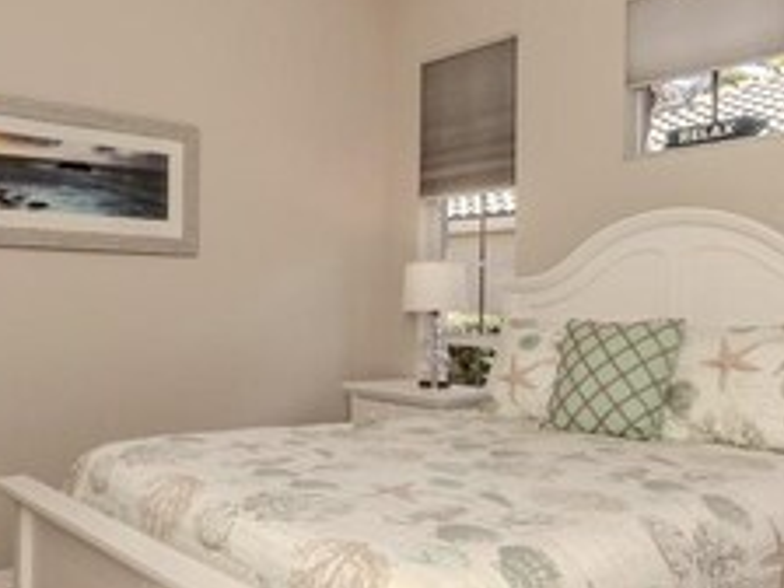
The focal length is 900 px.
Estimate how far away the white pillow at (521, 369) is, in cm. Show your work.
Opposite edges: (533, 319), (516, 418)
True size ≈ 35.7 cm
Apparent size = sqrt((533 - 516)^2 + (418 - 319)^2) = 100 px
Distance = focal length * true size / apparent size = 900 * 35.7 / 100 = 321.3 cm
